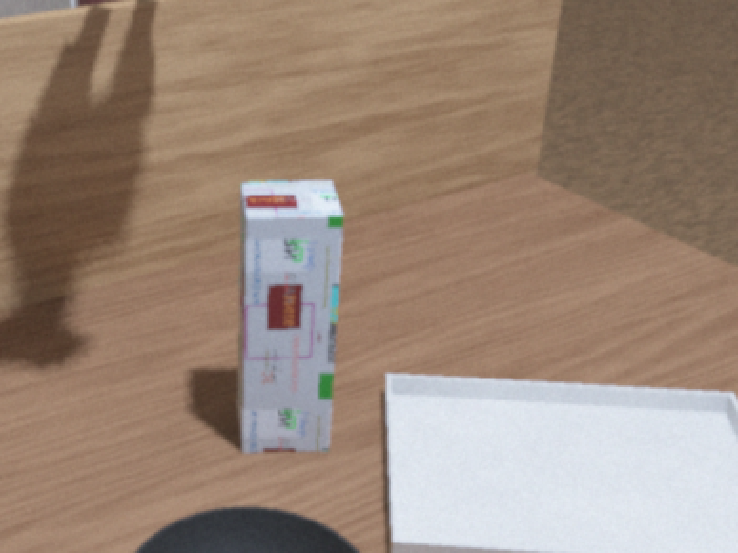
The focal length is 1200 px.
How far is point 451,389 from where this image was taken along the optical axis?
1047mm

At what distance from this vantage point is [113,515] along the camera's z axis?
874 millimetres

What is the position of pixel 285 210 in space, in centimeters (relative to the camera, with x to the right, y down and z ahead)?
(-6.1, -4.8, 87.9)

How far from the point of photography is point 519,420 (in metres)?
1.026

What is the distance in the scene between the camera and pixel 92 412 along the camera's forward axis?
99.4cm

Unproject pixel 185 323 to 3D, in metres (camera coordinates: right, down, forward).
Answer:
(-0.175, 0.044, 1.143)

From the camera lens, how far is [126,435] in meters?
0.968

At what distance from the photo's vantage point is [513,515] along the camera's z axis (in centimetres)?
90.9

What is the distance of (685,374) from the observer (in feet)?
3.669

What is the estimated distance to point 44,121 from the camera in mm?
1091

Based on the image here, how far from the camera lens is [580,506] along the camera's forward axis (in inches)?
36.45
